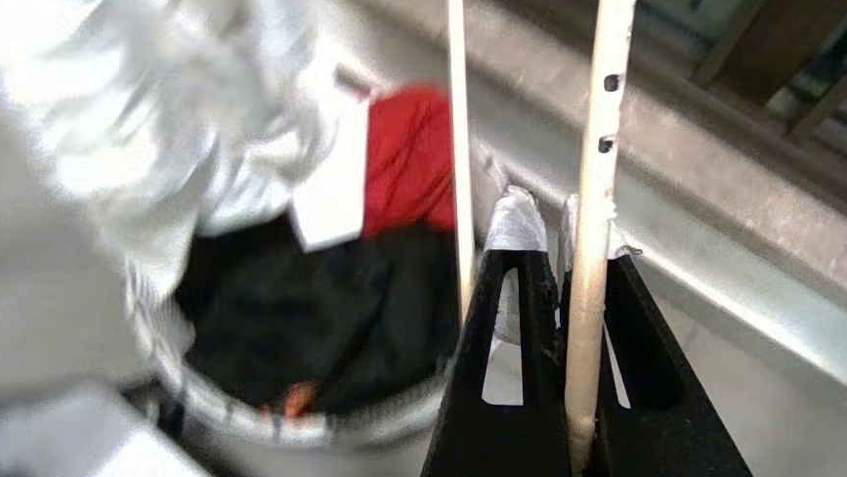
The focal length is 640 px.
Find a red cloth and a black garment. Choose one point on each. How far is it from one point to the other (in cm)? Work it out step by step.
Red cloth: pixel (409, 181), depth ≈ 61.3 cm
Black garment: pixel (335, 318), depth ≈ 57.7 cm
Offset in the image plane ≈ 14.2 cm
Depth offset = 61.3 − 57.7 = 3.6 cm
Straight-line distance = √(offset in the image plane² + depth offset²) = √(14.2² + 3.6²) = 14.6 cm
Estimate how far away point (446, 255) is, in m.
0.628
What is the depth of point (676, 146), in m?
0.782
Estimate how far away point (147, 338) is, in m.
0.539
